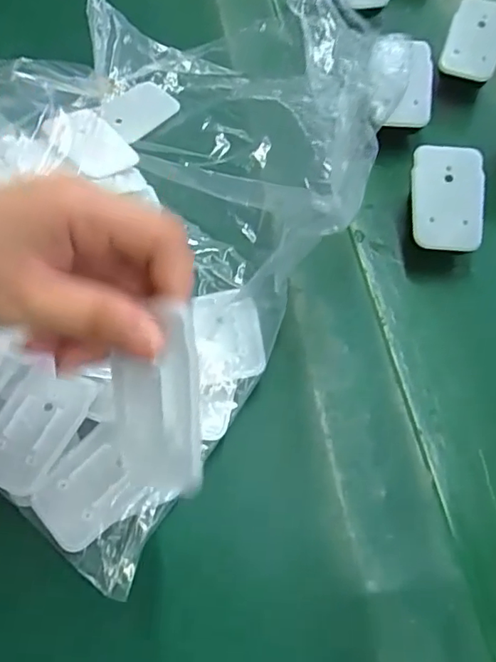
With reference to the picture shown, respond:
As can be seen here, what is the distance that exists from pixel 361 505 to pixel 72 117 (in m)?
0.312

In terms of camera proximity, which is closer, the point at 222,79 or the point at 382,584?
the point at 382,584

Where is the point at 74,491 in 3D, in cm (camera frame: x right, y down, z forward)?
(-8.8, 8.1, 28.3)

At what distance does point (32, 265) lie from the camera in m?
0.194

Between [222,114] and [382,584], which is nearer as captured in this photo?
[382,584]

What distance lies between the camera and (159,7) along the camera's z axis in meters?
0.825

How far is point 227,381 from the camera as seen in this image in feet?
0.987

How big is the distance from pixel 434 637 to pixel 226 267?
23.1 cm

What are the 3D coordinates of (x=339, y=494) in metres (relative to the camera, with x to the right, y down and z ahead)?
(0.047, 0.084, 0.290)

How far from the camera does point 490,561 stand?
0.953 feet

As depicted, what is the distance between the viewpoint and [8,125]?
15.27 inches

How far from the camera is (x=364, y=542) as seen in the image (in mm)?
279

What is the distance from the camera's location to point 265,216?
0.355 metres

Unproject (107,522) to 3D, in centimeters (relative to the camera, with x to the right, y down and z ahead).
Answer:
(-6.9, 9.4, 27.5)

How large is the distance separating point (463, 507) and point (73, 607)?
0.678 feet

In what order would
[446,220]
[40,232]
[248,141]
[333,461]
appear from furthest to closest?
1. [248,141]
2. [446,220]
3. [333,461]
4. [40,232]

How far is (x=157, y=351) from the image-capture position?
0.204m

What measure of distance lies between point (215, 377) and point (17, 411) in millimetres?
108

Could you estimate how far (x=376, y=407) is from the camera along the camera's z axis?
313 millimetres

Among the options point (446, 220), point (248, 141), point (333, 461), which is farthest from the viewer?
point (248, 141)

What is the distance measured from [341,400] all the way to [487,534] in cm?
10.1

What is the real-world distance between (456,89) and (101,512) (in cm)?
38.5

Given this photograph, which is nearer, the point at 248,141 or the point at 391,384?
the point at 391,384
